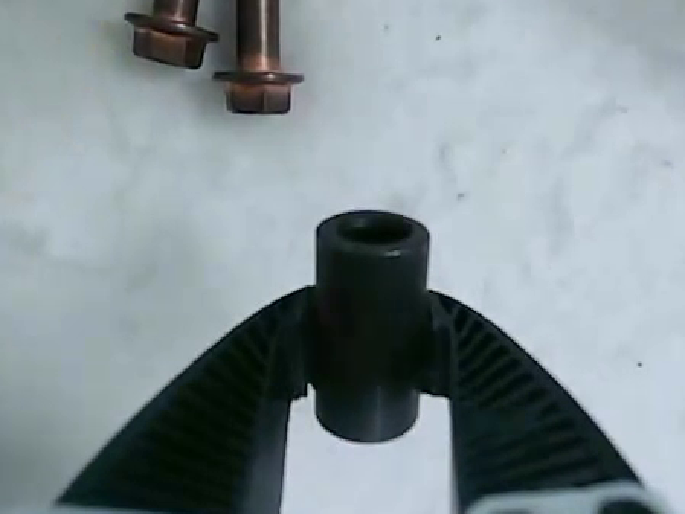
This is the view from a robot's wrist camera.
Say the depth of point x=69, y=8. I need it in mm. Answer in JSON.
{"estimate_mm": 163}
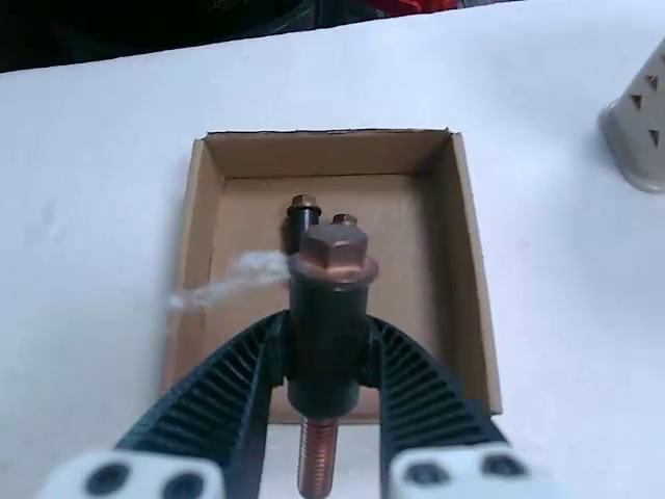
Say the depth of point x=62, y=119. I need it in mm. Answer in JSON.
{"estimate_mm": 346}
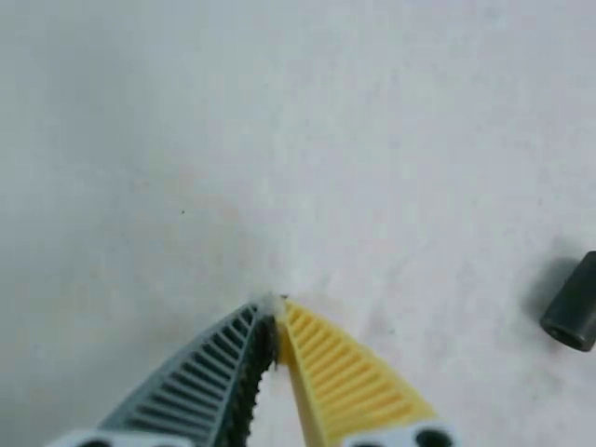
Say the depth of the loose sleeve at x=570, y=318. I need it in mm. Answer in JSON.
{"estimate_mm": 148}
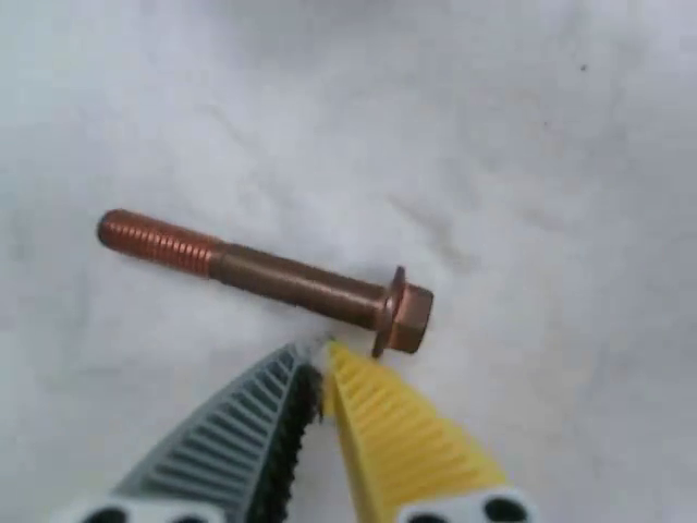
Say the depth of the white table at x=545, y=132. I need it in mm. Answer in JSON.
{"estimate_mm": 108}
